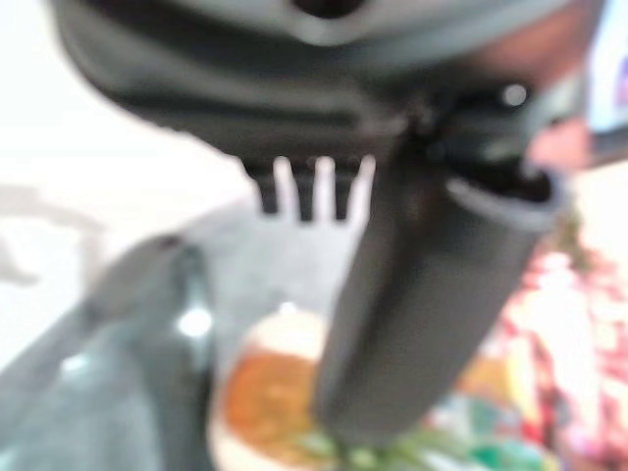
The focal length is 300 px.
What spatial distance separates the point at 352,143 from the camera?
62mm

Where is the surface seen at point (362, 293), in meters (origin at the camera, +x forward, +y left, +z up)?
(0.071, -0.008, -0.011)

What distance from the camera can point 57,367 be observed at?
0.734 ft

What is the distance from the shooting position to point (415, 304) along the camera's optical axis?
2.38 inches

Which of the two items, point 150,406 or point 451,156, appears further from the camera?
point 150,406

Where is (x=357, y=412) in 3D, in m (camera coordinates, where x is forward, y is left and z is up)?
(0.099, -0.010, -0.055)

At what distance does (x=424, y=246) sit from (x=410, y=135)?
0.82 inches

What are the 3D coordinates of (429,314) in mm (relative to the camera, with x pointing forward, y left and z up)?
(61, -21, -14)

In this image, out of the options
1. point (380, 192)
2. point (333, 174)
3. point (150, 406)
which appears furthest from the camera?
point (150, 406)

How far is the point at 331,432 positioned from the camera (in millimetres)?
110

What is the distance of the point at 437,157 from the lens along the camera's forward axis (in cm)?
5.0

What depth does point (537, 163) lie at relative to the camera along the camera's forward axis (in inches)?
2.02

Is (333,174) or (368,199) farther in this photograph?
(333,174)

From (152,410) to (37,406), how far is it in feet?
0.24

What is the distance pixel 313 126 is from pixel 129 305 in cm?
26.3

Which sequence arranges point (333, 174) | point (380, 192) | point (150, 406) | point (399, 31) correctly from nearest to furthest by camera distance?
point (399, 31) < point (380, 192) < point (333, 174) < point (150, 406)

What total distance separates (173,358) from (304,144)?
248 mm

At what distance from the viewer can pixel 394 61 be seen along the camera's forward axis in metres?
0.04

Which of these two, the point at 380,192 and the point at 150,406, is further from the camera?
the point at 150,406

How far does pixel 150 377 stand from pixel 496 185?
0.27 meters

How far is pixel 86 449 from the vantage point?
19.7cm

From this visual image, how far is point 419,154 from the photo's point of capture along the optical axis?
5.3 centimetres

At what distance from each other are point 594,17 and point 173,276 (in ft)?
0.97
